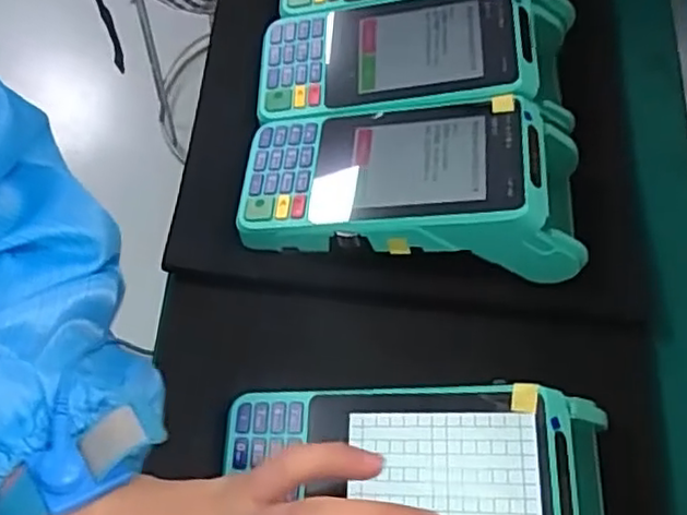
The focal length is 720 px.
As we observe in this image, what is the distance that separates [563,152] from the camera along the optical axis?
369 mm

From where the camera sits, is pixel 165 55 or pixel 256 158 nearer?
pixel 256 158

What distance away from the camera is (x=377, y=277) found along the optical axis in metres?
0.367

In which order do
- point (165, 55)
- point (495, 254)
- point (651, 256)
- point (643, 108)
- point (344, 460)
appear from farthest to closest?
point (165, 55)
point (643, 108)
point (651, 256)
point (495, 254)
point (344, 460)

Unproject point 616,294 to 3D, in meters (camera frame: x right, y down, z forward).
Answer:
(0.144, 0.019, 0.387)

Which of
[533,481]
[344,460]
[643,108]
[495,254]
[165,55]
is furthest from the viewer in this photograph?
[165,55]

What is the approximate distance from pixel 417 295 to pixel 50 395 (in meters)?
0.183

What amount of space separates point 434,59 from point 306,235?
4.57 inches

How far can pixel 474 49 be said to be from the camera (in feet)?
1.222

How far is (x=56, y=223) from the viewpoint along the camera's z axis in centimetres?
32.1

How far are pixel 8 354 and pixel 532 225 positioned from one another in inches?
8.94

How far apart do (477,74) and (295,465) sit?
215 millimetres

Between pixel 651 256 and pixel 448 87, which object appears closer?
pixel 448 87

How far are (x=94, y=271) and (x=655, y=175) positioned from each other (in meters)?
0.319

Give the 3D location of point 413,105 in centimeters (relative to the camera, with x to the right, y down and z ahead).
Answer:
(3.6, -7.8, 36.7)

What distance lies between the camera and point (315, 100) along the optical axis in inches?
15.26

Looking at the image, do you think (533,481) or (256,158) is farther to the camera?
(256,158)

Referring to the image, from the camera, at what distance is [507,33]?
369 mm

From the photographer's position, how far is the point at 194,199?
0.368m

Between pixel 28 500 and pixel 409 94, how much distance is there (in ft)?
0.831

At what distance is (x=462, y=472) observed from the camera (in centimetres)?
29.6

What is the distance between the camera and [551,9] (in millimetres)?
403

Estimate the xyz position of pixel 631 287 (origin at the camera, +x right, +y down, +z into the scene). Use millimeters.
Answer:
(153, 16, 390)
